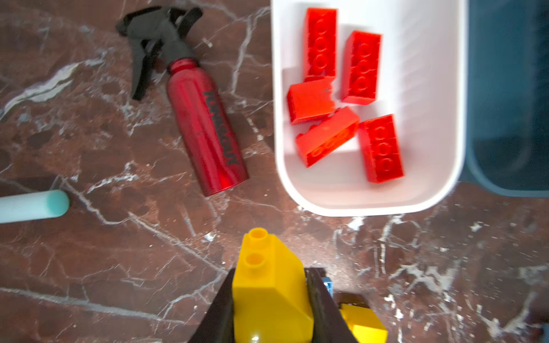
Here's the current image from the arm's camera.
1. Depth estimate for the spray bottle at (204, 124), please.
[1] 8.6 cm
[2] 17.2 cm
2
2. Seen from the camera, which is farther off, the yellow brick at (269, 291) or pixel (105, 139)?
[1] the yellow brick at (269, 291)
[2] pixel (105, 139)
2
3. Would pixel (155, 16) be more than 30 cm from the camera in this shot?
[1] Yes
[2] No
2
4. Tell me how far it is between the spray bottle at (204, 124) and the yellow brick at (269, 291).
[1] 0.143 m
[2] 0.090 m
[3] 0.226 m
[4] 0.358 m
1
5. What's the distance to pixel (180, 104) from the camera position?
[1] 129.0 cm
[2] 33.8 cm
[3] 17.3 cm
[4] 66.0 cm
3
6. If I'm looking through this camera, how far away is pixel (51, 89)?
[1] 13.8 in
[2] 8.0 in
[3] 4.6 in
2
